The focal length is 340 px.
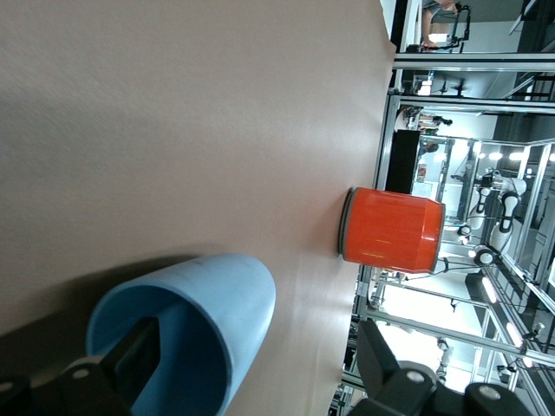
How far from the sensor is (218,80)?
228 millimetres

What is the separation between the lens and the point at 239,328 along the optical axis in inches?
6.14

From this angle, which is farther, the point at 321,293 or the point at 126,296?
the point at 321,293

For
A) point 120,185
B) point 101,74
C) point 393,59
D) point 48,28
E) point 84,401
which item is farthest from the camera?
point 393,59

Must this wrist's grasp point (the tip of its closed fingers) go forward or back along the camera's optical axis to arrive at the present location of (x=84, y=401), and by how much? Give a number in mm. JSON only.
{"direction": "back", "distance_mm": 70}

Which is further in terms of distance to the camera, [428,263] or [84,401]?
[428,263]

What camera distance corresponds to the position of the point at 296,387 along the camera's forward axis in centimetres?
59.4

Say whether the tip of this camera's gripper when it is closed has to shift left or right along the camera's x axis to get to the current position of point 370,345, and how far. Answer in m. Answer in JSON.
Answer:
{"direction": "right", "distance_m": 0.045}

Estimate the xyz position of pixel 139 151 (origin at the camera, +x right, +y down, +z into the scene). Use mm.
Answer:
(-73, -31, 173)

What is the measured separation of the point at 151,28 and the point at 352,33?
488 mm

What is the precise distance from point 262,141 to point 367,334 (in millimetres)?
213

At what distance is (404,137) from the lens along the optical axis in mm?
1689

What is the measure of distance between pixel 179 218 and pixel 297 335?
15.49 inches

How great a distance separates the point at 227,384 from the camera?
141 mm

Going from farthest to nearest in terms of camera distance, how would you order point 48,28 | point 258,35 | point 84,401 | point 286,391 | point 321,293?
point 321,293, point 286,391, point 258,35, point 48,28, point 84,401

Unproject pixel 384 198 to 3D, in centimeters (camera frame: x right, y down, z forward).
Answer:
(22.7, -3.0, 73.1)

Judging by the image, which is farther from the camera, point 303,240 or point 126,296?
point 303,240

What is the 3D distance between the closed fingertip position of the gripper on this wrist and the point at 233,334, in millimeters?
21

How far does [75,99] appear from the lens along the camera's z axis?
13.7 centimetres

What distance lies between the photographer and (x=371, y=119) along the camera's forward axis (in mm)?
897

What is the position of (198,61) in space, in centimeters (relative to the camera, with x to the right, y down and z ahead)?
(-5.0, -9.3, 20.5)

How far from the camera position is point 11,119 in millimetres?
117

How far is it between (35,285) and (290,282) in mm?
350

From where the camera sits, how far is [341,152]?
2.068 feet

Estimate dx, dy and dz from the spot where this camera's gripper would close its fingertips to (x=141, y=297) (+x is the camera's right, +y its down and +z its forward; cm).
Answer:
(-6.2, -1.7, 1.1)

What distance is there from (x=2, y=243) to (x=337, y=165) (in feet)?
1.815

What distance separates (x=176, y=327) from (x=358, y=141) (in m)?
0.668
